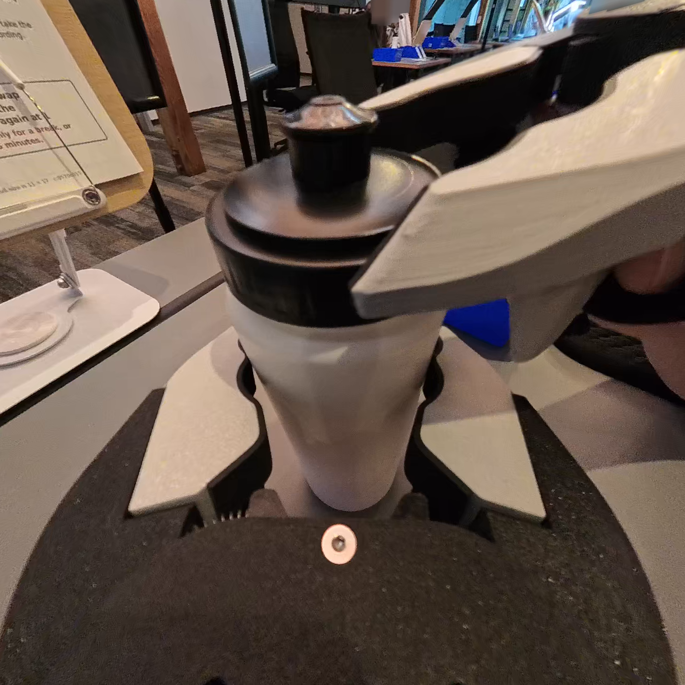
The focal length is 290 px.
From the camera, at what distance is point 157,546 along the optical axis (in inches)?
2.04

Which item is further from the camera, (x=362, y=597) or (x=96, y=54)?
(x=96, y=54)

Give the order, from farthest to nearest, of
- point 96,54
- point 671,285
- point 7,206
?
point 96,54 > point 7,206 > point 671,285

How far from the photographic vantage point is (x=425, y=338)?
8.0cm

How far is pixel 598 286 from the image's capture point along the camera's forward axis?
7.4 cm

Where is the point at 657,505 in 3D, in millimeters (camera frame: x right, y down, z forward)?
(240, 124, 219)

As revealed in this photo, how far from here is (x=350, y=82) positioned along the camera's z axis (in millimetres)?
1134

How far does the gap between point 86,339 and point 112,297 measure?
0.071 metres

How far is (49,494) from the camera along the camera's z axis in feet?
0.690

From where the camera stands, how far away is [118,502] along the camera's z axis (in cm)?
5.8

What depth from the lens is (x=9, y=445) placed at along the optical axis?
233mm

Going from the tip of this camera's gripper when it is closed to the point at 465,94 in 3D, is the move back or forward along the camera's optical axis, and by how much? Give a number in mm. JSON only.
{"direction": "back", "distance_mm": 54}

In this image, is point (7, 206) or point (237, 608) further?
point (7, 206)

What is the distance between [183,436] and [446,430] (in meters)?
0.067

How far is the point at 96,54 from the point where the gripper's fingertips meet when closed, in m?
0.317

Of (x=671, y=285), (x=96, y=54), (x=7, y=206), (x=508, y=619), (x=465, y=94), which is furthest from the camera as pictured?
(x=96, y=54)

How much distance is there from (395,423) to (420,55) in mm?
4966

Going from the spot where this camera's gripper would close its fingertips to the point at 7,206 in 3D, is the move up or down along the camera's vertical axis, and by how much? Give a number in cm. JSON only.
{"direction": "up", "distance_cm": 8.9}

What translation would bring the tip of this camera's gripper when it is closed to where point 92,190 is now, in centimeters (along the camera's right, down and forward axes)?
(-19.9, -11.4, 8.6)

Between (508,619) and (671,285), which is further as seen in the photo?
(671,285)

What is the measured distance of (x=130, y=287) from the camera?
371 millimetres

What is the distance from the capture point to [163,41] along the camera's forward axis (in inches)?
79.78

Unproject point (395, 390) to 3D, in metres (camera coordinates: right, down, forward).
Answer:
(0.017, 0.015, 0.090)

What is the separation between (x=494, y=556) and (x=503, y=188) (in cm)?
5.9

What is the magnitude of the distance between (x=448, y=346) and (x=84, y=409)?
314 mm

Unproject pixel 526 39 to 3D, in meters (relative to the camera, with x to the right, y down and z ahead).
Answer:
(0.065, -0.107, 0.101)

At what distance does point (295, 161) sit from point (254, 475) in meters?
0.076
